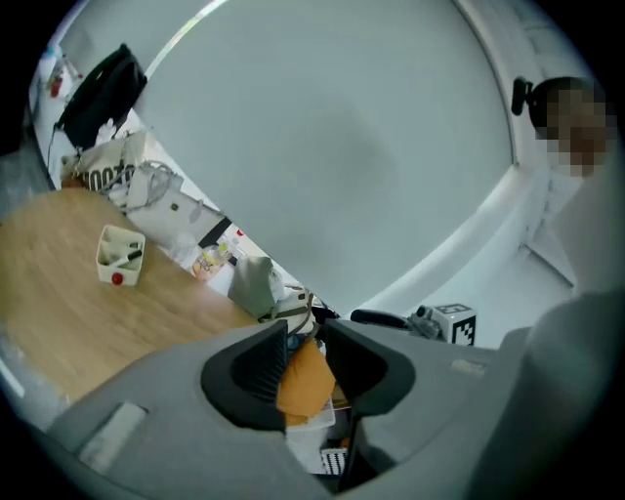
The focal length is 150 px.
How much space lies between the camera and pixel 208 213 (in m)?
0.524

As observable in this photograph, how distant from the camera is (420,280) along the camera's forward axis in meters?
0.793

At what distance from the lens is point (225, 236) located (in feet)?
2.102

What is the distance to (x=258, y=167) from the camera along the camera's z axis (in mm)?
518

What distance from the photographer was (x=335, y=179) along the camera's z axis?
565 millimetres

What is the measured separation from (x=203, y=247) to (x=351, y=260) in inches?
29.95

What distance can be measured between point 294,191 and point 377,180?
365 mm

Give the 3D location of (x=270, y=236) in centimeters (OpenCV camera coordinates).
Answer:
(-17.6, -5.0, 65.8)

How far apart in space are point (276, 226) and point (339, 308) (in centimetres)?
67.4

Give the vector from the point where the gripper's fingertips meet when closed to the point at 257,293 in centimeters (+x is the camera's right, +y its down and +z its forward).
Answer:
(-22.8, 14.0, 47.6)

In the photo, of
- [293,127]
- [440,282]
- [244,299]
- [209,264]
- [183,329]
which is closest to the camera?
[183,329]

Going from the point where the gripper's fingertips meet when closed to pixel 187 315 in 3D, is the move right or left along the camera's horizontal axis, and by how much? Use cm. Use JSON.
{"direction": "left", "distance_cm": 40.1}

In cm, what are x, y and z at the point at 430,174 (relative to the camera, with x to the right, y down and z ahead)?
(60.6, -37.0, 57.1)

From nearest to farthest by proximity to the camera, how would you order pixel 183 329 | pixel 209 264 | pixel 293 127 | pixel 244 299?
pixel 183 329, pixel 293 127, pixel 209 264, pixel 244 299

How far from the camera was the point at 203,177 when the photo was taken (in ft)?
1.659

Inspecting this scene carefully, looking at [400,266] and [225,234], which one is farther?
[400,266]

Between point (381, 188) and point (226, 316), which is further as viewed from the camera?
point (381, 188)

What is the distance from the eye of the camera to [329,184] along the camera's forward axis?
22.55 inches

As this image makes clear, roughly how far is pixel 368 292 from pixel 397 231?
428 millimetres

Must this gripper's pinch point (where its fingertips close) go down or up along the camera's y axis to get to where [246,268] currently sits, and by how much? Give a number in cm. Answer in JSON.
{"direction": "down", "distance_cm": 4.4}

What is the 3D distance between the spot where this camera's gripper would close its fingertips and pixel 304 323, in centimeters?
69.5

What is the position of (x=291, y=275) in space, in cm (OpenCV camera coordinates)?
(-9.5, 14.9, 76.3)

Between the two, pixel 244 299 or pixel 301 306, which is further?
pixel 301 306

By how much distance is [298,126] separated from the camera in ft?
1.504

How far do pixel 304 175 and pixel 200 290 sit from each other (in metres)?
0.602

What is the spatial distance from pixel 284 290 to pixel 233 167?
0.606 m

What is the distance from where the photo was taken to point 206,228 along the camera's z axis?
55.1 cm
